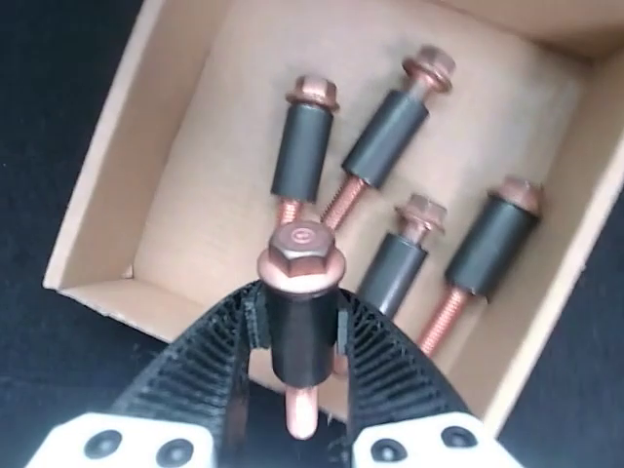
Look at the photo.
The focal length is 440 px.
The camera is separated from the point at x=242, y=335 by 11 centimeters.
The vector from the open cardboard box at x=195, y=176 to the point at x=114, y=413 has a length of 11 centimeters.
The camera's distance to the open cardboard box at x=195, y=176 comes out to 18 centimeters.
Out of the point at x=277, y=272 and the point at x=450, y=202, the one further from the camera is the point at x=450, y=202.
From the camera's viewpoint, the farther of the point at x=114, y=413 and the point at x=102, y=277 is the point at x=102, y=277.
